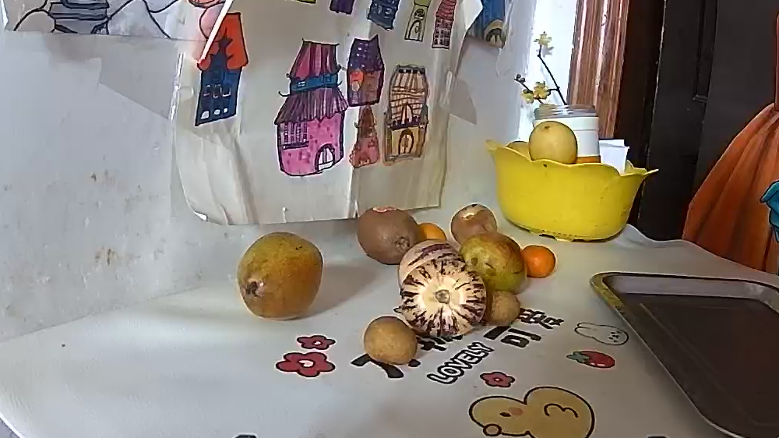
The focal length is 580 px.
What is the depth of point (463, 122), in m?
0.69
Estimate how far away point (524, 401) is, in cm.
29.7
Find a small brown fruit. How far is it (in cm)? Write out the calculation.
Position in the image: (387, 230)
Opposite edges: (357, 235), (417, 235)
Size in pixels = 417 - 357 = 60 px
Real size ≈ 5.2 cm
Depth = focal length × real size / size in pixels = 580 × 5.2 / 60 = 50.3 cm
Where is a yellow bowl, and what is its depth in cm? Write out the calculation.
Position in the image: (551, 198)
Opposite edges: (497, 184), (631, 206)
Size in pixels = √((631 - 497)² + (206 - 184)²) = 136 px
Real size ≈ 16.5 cm
Depth = focal length × real size / size in pixels = 580 × 16.5 / 136 = 70.4 cm
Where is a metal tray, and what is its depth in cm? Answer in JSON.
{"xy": [759, 364], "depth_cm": 37.4}
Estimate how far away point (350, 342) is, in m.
0.34
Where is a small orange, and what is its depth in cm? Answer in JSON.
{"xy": [543, 255], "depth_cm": 52.4}
